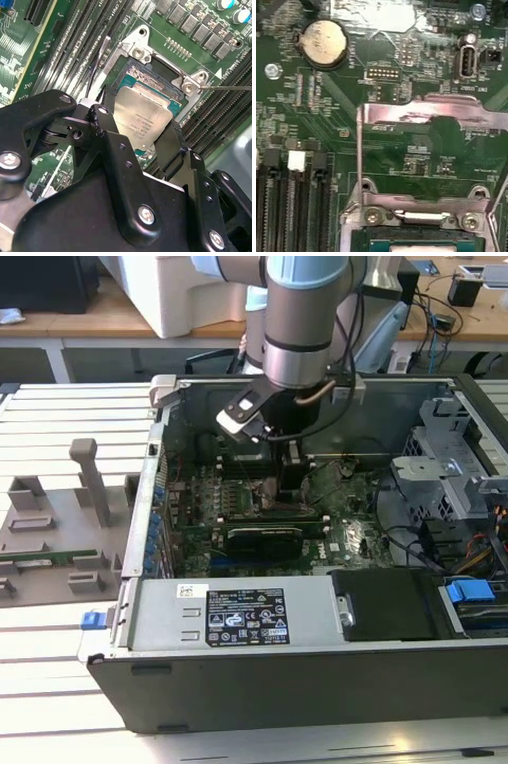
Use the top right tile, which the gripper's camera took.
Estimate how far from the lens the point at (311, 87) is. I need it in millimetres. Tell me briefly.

The depth of the point at (311, 87) is 175 millimetres.

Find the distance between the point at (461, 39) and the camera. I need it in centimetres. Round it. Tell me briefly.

The point at (461, 39) lies at roughly 17 centimetres from the camera.

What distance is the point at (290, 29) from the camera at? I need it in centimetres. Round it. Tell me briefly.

The estimated depth of the point at (290, 29) from the camera is 18 centimetres.

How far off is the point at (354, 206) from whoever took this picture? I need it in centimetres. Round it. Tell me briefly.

The camera sees the point at (354, 206) at a depth of 17 centimetres.

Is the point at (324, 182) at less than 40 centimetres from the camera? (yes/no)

yes

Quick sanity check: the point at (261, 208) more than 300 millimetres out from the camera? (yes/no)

no

